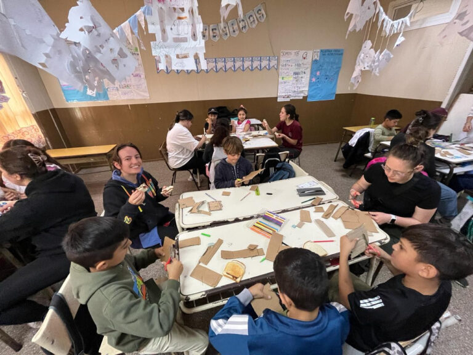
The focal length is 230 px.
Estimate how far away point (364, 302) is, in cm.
84.8
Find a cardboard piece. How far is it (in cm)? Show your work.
Position in the image: (241, 253)
Edges: (220, 254), (263, 252)
Size in the image = sqrt((263 - 220)**2 + (254 - 252)**2) = 43 px
Physical size ~ 20.4 cm
Distance from the camera = focal length * physical size / size in the image = 230 * 20.4 / 43 = 109.1 cm
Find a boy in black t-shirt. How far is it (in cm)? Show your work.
Position in the image: (406, 286)
Edges: (347, 339), (464, 237)
Size in the image = sqrt((464 - 347)**2 + (339 - 237)**2) = 155 px
Physical size ~ 55.4 cm
Distance from the camera = focal length * physical size / size in the image = 230 * 55.4 / 155 = 82.2 cm
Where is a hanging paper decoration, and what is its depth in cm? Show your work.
Position in the image: (228, 65)
Edges: (157, 68), (276, 62)
Size in the image = sqrt((276 - 157)**2 + (68 - 62)**2) = 119 px
Physical size ~ 180.0 cm
Distance from the camera = focal length * physical size / size in the image = 230 * 180.0 / 119 = 347.9 cm
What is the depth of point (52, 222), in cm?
120.7
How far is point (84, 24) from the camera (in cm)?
104.5
